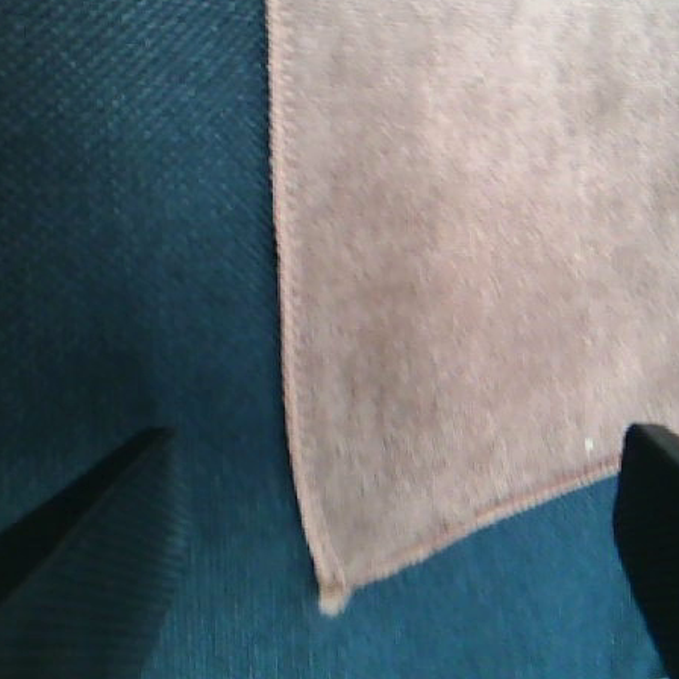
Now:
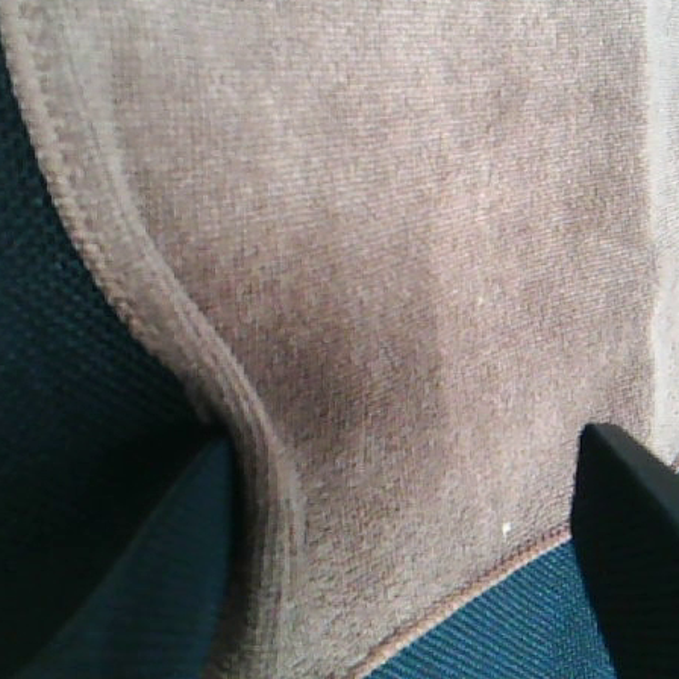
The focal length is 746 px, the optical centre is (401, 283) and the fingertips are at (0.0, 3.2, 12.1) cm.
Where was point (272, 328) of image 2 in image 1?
[416, 248]
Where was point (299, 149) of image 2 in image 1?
[443, 123]
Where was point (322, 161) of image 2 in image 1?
[459, 133]
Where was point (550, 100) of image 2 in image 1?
[643, 101]
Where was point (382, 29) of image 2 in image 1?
[512, 39]
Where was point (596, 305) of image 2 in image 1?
[676, 272]
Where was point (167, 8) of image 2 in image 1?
[366, 23]
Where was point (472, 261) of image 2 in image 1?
[571, 224]
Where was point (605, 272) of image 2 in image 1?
out of view
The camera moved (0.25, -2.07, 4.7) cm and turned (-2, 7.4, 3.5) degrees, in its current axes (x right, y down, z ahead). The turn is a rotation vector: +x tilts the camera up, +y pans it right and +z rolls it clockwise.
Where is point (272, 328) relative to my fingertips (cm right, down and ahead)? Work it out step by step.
In image 1: (416, 248)
Lens distortion: small
With the camera's turn undone = (416, 248) rotated by (2, -7.4, -3.5) degrees = (316, 224)
Parallax in y = 224 - 328 = -104 px
Pixels from centre = 224 - 283 = -59 px
Depth = (focal length * move down - pixels from centre * move ahead) / parallax = (746 * (-2.07) - (-59) * 4.7) / (-104) = (-1544.22 - (-277.3)) / (-104) = -1266.92 / (-104) = 12.2 cm
Right of the camera = (x - centre x) * depth / focal length = (272 - 401) * 12.2 / 746 = -2.1 cm
Down from the camera = (y - centre y) * depth / focal length = (328 - 283) * 12.2 / 746 = 0.7 cm
Offset = (right, down, depth) - fingertips = (-2.1, 0.7, 12.2) - (0.0, 3.2, 12.1) = (-2.1, -2.5, 0.1) cm
If I closed now, would that point be between the fingertips? no
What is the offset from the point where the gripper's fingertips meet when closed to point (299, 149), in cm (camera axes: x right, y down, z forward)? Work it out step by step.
In image 1: (443, 123)
Lens distortion: small
With the camera's turn undone = (443, 123) rotated by (2, -7.4, -3.5) degrees = (336, 96)
Parallax in y = 96 - 149 = -53 px
Pixels from centre = 96 - 283 = -187 px
Depth = (focal length * move down - pixels from centre * move ahead) / parallax = (746 * (-2.07) - (-187) * 4.7) / (-53) = (-1544.22 - (-878.9)) / (-53) = -665.32 / (-53) = 12.6 cm
Right of the camera = (x - centre x) * depth / focal length = (299 - 401) * 12.6 / 746 = -1.7 cm
Down from the camera = (y - centre y) * depth / focal length = (149 - 283) * 12.6 / 746 = -2.3 cm
Offset = (right, down, depth) - fingertips = (-1.7, -2.3, 12.6) - (0.0, 3.2, 12.1) = (-1.7, -5.5, 0.5) cm
If I closed now, would that point be between the fingertips? no
